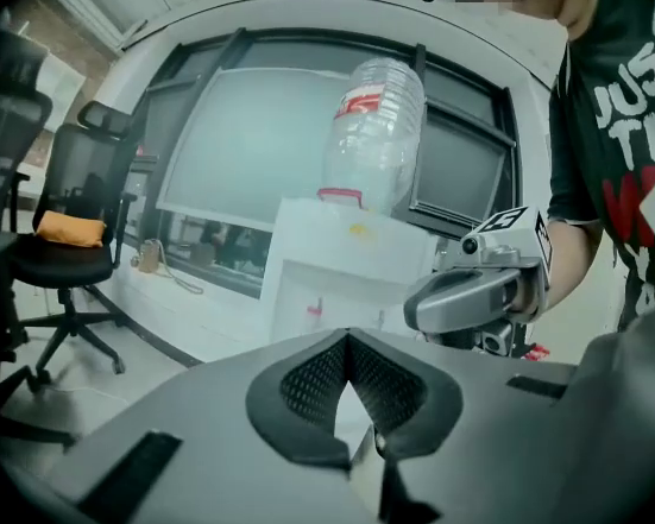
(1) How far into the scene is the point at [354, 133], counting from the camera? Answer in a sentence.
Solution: In this image, the depth of the point at [354, 133] is roughly 0.331 metres.
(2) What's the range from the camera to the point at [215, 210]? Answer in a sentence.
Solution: The picture puts the point at [215, 210] at a depth of 1.042 metres.
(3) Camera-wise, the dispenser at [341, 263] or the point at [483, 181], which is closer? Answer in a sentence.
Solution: Comparing the dispenser at [341, 263] and the point at [483, 181], the smaller distance from the camera belongs to the dispenser at [341, 263].
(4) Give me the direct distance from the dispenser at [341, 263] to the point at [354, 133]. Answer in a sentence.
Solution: The distance of the dispenser at [341, 263] from the point at [354, 133] is about 0.285 metres.
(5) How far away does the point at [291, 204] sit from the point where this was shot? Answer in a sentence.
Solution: The range from the camera to the point at [291, 204] is 0.292 metres.
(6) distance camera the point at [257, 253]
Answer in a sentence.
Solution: Relative to the camera, the point at [257, 253] sits at a depth of 1.065 metres.
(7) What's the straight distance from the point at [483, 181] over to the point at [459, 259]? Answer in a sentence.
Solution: The point at [483, 181] and the point at [459, 259] sit about 1.452 metres from each other.
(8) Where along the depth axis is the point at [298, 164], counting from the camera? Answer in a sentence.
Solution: The estimated depth of the point at [298, 164] from the camera is 0.989 metres.
